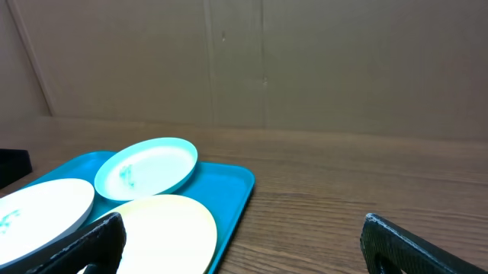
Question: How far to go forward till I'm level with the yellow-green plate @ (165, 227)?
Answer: 19 centimeters

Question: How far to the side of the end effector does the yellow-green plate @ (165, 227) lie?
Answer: 11 centimeters to the left

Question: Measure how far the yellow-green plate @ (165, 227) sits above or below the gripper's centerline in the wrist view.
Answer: 19 centimeters down

